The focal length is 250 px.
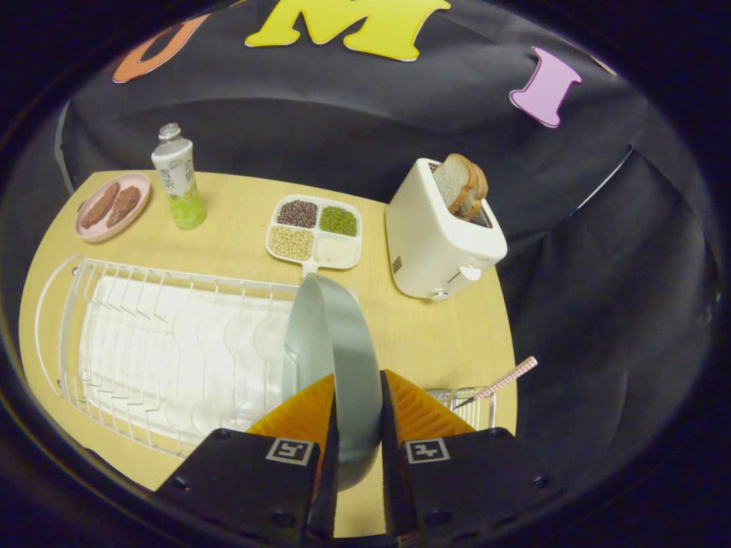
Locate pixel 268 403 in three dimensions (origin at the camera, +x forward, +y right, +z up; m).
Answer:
(0.259, -0.127, -0.194)

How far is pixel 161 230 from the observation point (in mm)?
336

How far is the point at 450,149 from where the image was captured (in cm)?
48.6

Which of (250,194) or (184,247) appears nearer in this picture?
(184,247)

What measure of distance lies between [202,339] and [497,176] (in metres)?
0.75

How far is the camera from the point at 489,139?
0.44 meters

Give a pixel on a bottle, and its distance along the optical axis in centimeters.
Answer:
(178, 180), 26.2 centimeters

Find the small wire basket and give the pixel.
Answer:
[466,403]

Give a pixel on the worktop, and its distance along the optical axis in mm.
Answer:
(234, 228), 398 mm

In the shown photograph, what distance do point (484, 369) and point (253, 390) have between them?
404 mm

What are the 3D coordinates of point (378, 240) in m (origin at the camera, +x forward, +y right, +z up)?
(0.496, 0.027, 0.077)

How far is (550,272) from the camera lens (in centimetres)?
65.1

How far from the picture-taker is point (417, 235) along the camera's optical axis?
361 millimetres

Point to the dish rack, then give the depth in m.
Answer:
[165,350], 0.236 m

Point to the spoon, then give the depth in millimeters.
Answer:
(500, 383), 225 millimeters

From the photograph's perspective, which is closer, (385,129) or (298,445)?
(298,445)

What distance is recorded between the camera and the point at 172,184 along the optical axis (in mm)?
264

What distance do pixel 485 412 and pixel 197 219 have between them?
665 millimetres

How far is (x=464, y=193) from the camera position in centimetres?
31.6

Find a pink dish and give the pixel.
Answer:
(113,205)

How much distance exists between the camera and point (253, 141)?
45.3 centimetres

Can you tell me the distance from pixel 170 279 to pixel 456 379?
0.51 m

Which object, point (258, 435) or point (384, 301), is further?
point (384, 301)
